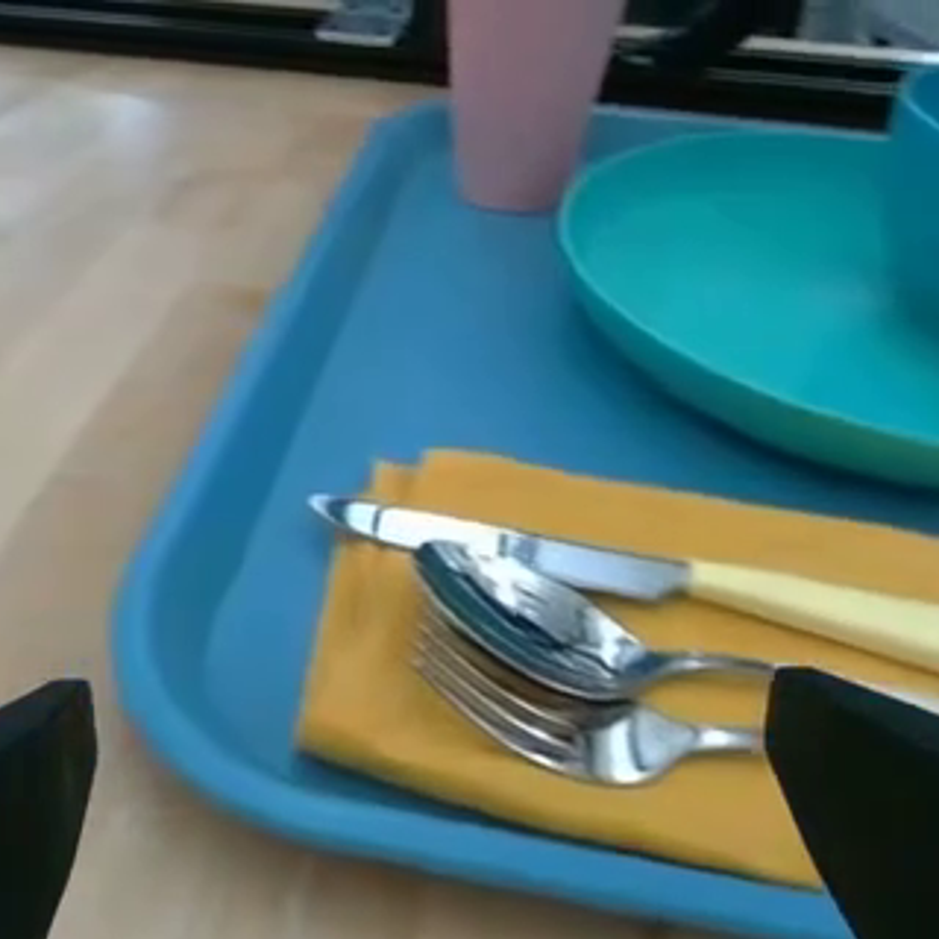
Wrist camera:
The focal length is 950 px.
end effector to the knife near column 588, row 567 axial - 15.0 cm
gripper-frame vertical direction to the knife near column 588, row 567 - down
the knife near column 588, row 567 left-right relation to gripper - right
